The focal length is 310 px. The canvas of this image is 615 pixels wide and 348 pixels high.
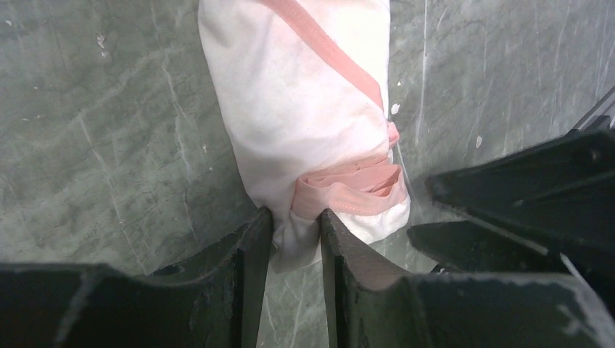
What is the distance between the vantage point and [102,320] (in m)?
0.03

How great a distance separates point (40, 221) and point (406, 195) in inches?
6.22

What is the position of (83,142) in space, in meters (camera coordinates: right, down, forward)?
(-0.077, -0.012, 0.108)

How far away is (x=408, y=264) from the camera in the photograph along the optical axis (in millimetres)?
226

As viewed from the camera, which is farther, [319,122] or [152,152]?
[319,122]

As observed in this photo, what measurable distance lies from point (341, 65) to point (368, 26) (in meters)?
0.03

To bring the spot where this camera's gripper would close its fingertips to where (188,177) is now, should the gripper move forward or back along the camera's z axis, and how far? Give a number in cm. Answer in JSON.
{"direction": "back", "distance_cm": 1.9}

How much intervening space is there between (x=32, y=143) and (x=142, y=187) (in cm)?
3.6

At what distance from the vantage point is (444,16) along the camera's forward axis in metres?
0.21

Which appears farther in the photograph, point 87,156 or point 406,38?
point 406,38

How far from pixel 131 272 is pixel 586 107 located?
51.2 cm

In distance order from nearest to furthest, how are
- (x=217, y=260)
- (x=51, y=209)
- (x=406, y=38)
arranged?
(x=217, y=260)
(x=51, y=209)
(x=406, y=38)

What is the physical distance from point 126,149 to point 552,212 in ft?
0.57

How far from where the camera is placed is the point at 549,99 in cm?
32.1

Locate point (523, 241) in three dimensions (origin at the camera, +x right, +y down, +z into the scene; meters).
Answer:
(0.093, 0.028, 0.133)

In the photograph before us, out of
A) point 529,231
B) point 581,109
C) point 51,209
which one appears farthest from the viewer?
point 581,109

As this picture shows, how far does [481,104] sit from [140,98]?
0.24 metres

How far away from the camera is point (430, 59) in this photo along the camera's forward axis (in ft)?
0.67

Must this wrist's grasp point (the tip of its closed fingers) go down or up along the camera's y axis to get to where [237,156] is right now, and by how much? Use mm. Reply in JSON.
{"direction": "up", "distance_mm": 26}

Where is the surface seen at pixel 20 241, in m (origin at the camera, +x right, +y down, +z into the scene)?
(-0.095, 0.022, 0.102)

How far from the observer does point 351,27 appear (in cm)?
14.5

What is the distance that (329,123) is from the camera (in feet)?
0.48

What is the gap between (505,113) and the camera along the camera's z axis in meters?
0.27

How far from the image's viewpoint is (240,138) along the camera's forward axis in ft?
0.43

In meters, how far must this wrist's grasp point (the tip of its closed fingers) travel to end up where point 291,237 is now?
0.01

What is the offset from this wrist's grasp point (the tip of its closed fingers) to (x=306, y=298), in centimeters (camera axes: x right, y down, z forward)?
(0.6, 5.2, 2.7)

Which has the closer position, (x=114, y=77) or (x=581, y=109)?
(x=114, y=77)
